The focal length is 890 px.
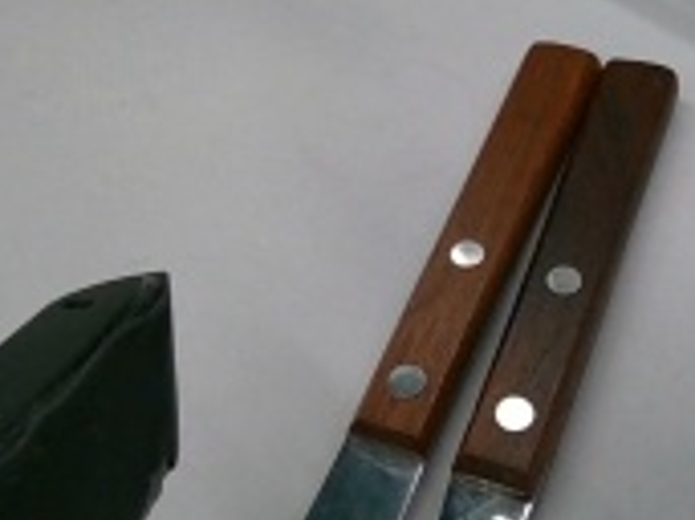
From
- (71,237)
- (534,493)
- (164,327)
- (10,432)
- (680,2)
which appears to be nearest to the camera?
(10,432)

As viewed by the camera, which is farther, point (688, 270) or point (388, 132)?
point (388, 132)

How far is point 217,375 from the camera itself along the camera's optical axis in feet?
0.503

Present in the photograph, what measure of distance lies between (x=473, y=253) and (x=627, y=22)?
0.278ft

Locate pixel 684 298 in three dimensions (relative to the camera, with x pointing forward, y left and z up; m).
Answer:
(0.151, -0.060, -0.007)

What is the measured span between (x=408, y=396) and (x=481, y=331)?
1.8 centimetres

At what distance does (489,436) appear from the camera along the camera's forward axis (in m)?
0.129

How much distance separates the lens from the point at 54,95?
0.680 feet

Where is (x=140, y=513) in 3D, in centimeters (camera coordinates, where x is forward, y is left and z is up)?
(8.4, 1.9, -2.3)

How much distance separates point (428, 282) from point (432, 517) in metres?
0.039

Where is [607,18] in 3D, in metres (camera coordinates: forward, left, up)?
(0.201, -0.061, 0.057)

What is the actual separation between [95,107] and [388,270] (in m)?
0.083

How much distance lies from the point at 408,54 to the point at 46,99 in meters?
0.082

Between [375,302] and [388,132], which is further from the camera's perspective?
[388,132]

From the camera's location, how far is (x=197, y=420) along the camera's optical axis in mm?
149

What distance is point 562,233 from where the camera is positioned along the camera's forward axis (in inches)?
5.95

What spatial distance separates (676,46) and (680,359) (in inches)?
3.28

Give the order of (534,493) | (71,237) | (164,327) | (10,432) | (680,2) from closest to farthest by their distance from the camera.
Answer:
(10,432) → (164,327) → (534,493) → (71,237) → (680,2)

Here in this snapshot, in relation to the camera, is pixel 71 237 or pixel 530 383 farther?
pixel 71 237

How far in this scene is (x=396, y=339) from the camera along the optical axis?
0.143 meters

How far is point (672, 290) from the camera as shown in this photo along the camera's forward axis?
0.152m

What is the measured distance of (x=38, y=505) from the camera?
0.066 m

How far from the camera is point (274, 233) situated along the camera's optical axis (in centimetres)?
17.2
